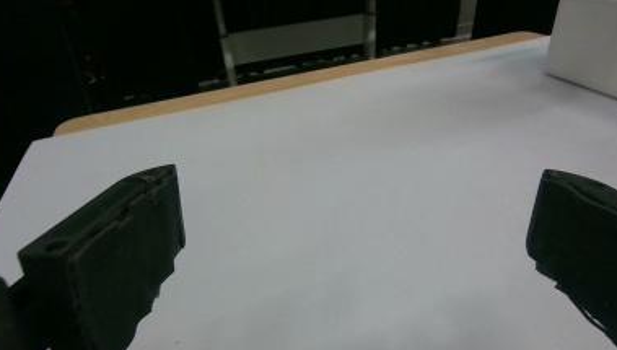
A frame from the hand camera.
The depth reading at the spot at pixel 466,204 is 0.248 metres.
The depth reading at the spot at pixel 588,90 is 0.385 metres.
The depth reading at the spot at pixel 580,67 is 0.384 metres.
